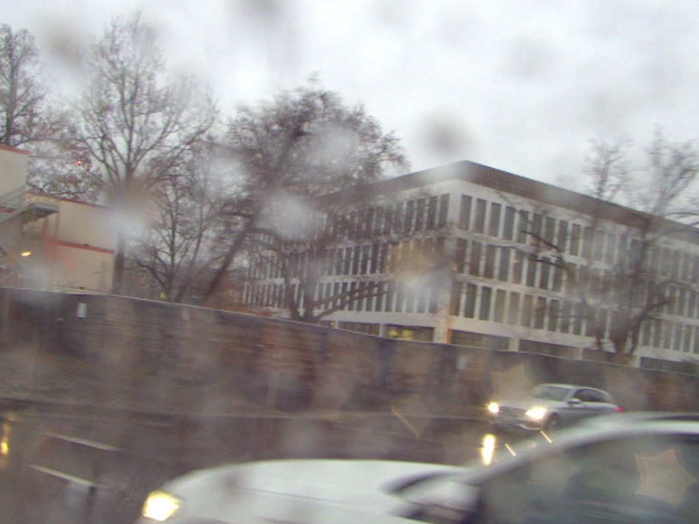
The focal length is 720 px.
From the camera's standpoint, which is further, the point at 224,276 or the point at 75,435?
the point at 224,276

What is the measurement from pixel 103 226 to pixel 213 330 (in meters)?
31.4

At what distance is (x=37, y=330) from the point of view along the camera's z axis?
79.3 feet

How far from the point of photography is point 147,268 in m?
57.2

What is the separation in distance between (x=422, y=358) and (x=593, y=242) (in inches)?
586

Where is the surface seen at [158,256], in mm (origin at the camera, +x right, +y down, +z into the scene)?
(-16580, -463, 61819)

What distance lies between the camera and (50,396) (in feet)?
46.5

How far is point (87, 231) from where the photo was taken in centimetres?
4832

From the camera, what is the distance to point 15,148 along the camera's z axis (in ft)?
113

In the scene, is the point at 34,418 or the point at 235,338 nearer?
the point at 34,418

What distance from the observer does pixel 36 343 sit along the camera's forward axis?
24123mm

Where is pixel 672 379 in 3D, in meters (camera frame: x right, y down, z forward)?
(14.60, 5.19, 33.44)

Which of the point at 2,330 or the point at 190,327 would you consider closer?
the point at 190,327

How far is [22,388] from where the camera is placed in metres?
14.4

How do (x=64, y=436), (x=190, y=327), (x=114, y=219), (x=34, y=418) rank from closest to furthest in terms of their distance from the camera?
(x=64, y=436), (x=34, y=418), (x=190, y=327), (x=114, y=219)

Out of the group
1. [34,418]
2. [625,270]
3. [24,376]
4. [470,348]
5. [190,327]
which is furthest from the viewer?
[625,270]

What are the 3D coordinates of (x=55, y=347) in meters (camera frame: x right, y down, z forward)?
(-9.53, 2.65, 22.75)

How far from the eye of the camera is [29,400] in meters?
13.4

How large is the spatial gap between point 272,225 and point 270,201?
1.34 metres

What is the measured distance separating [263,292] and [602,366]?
16026mm

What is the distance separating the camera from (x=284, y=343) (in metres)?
21.7

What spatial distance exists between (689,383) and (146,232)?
4556 centimetres

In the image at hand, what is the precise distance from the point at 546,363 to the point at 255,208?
14029 mm
